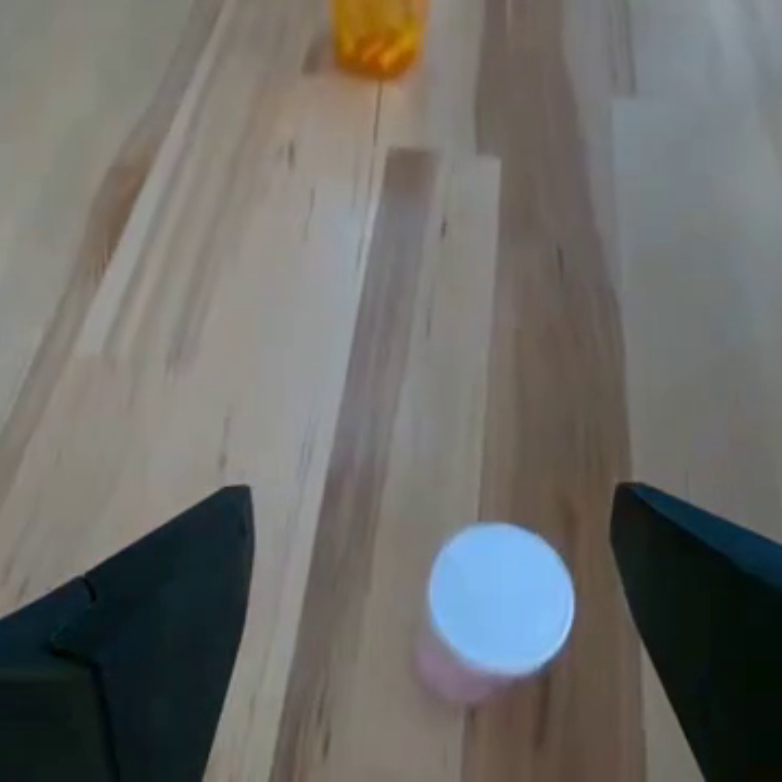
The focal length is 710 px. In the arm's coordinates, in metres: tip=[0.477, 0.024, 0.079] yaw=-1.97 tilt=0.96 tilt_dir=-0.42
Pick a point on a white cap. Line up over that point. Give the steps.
White cap: pixel (500, 596)
Spot straight below the gripper: (429, 562)
Error right in the picture ≈ 0.013 m
Error up in the picture ≈ -0.007 m
Picture right, in the arm's axes = (cos(yaw), sin(yaw)) = (cos(-1.97), sin(-1.97)) = (-0.389, -0.921)
Picture up, in the arm's axes = (-sin(yaw), cos(yaw)) = (0.921, -0.389)
Move = error right × picture right + error up × picture up = 0.013 × (-0.389, -0.921) + (-0.007) × (0.921, -0.389) = (-0.012, -0.009) m
Goal = tip + move = (0.477, 0.024) + (-0.012, -0.009) = (0.465, 0.015) m
Distance to move = √((-0.012)² + (-0.009)²) = 0.015 m
Lined up already (within 0.02 m)? 0.015 < 0.02, so yes
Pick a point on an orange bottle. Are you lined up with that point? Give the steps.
Orange bottle: pixel (370, 51)
Spot straight below the gripper: (429, 562)
Error right in the picture ≈ -0.010 m
Error up in the picture ≈ 0.232 m
Picture right, in the arm's axes = (cos(yaw), sin(yaw)) = (cos(-1.97), sin(-1.97)) = (-0.389, -0.921)
Picture up, in the arm's axes = (-sin(yaw), cos(yaw)) = (0.921, -0.389)
Move = error right × picture right + error up × picture up = -0.010 × (-0.389, -0.921) + 0.232 × (0.921, -0.389) = (0.218, -0.081) m
Goal = tip + move = (0.477, 0.024) + (0.218, -0.081) = (0.695, -0.057) m
Distance to move = √(0.218² + (-0.081)²) = 0.233 m
Lined up (within 0.02 m)? 0.233 ≥ 0.02, so no
